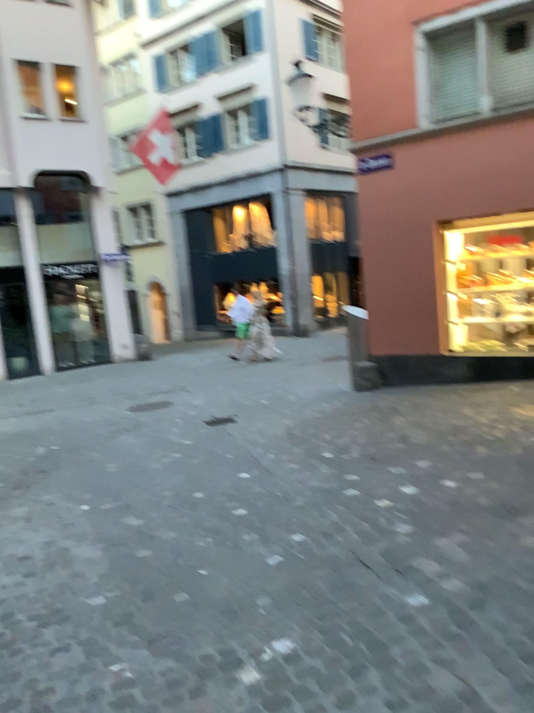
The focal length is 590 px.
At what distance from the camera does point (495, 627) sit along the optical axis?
8.07ft

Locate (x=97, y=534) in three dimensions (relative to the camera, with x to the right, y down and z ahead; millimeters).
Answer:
(-1144, 1262, 4008)

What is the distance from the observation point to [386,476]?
15.5 ft

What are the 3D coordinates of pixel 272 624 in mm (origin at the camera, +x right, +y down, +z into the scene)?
(31, 1243, 2670)

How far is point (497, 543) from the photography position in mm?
3281

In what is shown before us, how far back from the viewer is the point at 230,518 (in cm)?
412

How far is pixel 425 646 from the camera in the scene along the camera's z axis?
7.78ft

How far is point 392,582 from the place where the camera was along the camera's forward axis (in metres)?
2.97

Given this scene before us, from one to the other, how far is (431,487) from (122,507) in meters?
2.34

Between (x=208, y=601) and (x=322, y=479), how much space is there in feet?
6.63

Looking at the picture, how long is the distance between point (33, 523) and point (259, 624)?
2376 millimetres

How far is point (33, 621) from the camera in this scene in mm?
2900

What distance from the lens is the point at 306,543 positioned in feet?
11.8

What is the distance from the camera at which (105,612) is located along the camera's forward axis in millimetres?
2916

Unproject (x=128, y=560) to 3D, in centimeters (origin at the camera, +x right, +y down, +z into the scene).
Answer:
(-83, 127, 355)
